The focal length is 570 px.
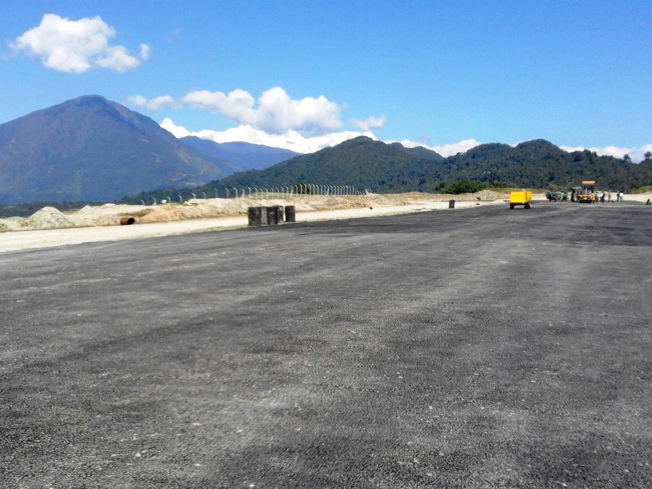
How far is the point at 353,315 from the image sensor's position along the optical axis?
788cm

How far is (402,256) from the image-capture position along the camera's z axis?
48.8 feet

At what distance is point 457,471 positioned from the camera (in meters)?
3.57

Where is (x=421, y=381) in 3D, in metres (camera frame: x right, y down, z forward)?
(0.85, 1.23, 5.22)

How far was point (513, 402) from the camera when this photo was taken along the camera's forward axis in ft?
15.7

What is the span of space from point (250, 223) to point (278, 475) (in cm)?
2648

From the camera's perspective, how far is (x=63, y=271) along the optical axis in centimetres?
1199

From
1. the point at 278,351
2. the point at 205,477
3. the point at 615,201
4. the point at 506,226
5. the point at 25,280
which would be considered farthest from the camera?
the point at 615,201

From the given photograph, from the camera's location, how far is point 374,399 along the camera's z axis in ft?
15.6

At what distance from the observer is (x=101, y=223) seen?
32693 mm

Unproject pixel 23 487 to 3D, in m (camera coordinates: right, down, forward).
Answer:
(-1.74, 1.40, 3.19)

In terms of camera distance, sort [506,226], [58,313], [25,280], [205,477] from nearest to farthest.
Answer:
[205,477] < [58,313] < [25,280] < [506,226]

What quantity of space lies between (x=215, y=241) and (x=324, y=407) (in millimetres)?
15703

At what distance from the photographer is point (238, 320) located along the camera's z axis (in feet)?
24.5

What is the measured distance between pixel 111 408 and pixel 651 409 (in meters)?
4.28

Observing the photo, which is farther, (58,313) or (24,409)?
(58,313)

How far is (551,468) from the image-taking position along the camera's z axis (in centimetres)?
369

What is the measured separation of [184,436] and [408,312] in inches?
186

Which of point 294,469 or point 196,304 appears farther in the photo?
point 196,304

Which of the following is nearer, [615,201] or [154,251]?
[154,251]

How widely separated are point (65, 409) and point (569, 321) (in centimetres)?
621

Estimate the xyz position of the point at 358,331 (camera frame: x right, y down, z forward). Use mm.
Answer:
(386, 1057, 7010)

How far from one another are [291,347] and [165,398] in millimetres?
1851
